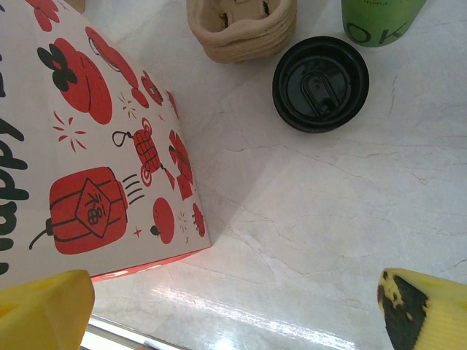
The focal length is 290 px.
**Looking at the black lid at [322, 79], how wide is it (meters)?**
0.090 meters.

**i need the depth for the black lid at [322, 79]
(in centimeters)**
29.2 centimeters.

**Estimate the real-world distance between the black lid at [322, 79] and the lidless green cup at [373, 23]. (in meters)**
0.064 meters.

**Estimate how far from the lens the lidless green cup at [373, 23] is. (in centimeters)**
25.3 centimeters.

